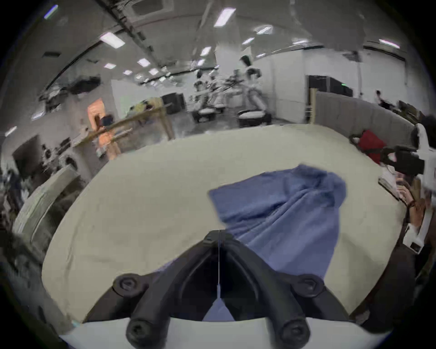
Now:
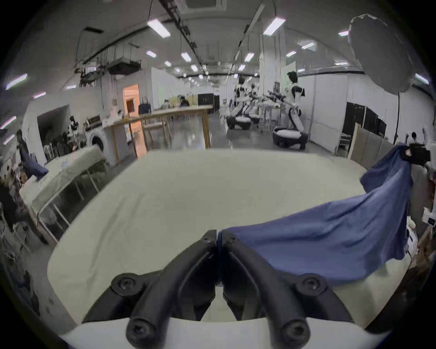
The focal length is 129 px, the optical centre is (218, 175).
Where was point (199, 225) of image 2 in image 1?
[146, 201]
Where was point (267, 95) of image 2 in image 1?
[225, 83]
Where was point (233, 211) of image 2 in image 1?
[177, 184]
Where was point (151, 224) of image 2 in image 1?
[108, 211]
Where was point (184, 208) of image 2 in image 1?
[135, 192]
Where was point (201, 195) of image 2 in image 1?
[151, 178]
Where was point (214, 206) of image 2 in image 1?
[160, 184]
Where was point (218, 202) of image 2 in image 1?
[165, 179]
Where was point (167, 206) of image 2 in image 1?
[122, 194]
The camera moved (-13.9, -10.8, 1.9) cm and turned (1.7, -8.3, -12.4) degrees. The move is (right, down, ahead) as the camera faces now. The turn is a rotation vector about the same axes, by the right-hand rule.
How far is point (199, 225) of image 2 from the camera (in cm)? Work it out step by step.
Same point in image 1: (146, 201)
Lens distortion: too large to triangulate
Estimated depth: about 39.5 cm
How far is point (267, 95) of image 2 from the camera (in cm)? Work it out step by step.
Same point in image 1: (225, 83)
Lens distortion: too large to triangulate
Estimated depth: about 217.2 cm
